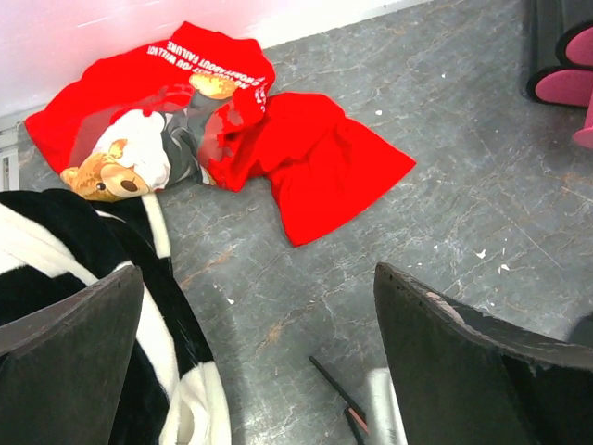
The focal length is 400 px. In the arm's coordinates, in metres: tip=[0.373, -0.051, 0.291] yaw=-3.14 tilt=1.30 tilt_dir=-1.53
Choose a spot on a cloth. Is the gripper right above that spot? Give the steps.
Cloth: at (167, 118)
Spot straight below the gripper: (296, 352)
Error right in the image: about -0.115 m
Error up in the image: about 0.216 m
Image right, in the arm's axes = (cos(yaw), sin(yaw)) = (cos(-3.14), sin(-3.14)) = (-1.000, -0.002)
Image up, in the arm's axes = (-sin(yaw), cos(yaw)) = (0.002, -1.000)
Move = error right * image right + error up * image up = -0.115 * (-1.000, -0.002) + 0.216 * (0.002, -1.000) = (0.115, -0.216) m
Goal = tip + move = (0.373, -0.051) + (0.115, -0.216) = (0.488, -0.267) m
Length of the move = sqrt(0.115^2 + (-0.216)^2) = 0.245 m
Lined up (within 0.02 m)? 0.245 >= 0.02, so no
